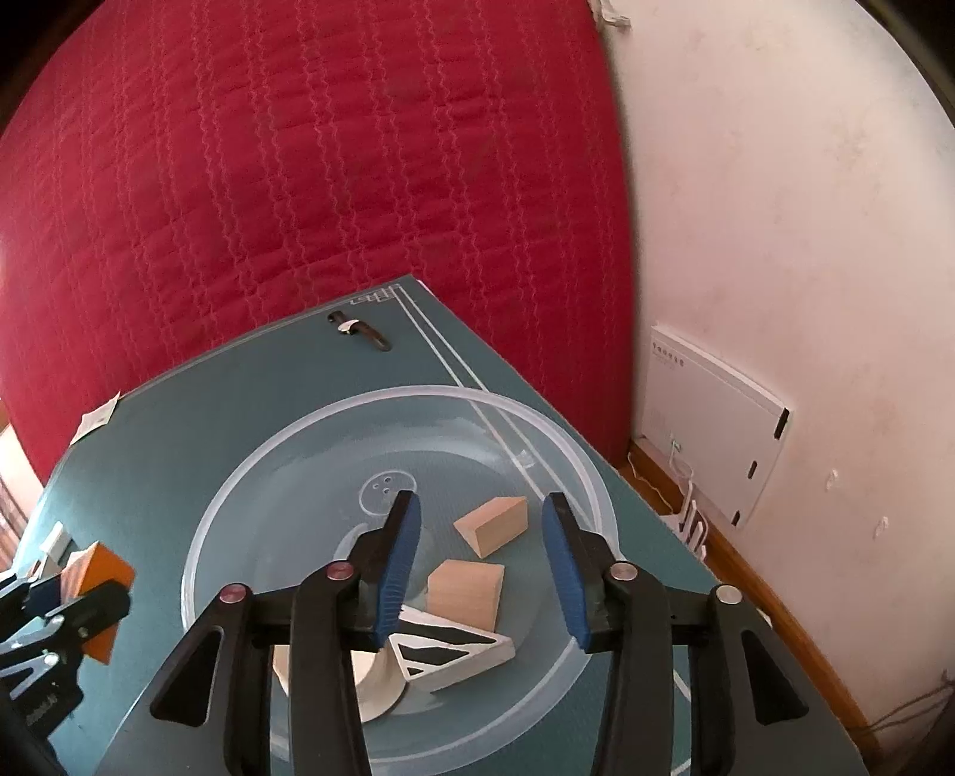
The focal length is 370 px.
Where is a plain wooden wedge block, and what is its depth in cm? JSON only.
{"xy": [499, 521], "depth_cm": 17.2}
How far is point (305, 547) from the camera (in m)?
0.188
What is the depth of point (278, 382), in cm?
36.7
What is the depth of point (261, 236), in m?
0.487
